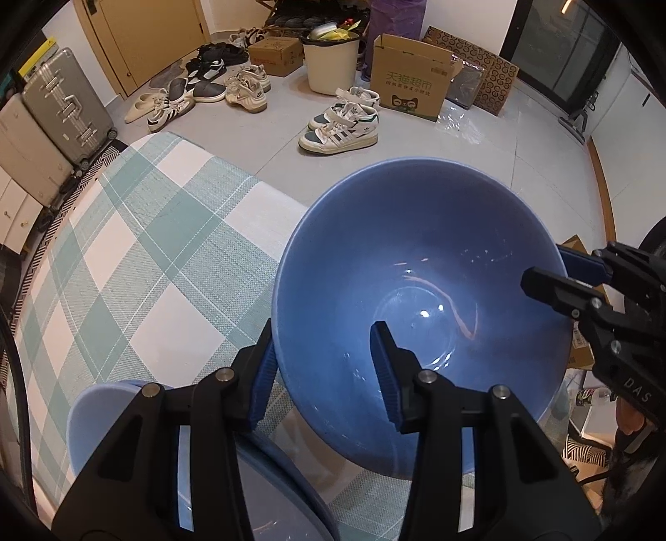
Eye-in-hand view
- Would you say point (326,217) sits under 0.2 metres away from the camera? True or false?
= True
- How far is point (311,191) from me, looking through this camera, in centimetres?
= 77.4
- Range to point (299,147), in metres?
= 0.845
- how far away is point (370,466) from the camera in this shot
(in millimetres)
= 80
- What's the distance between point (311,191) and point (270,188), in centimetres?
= 56.3
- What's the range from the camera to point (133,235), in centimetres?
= 21.7
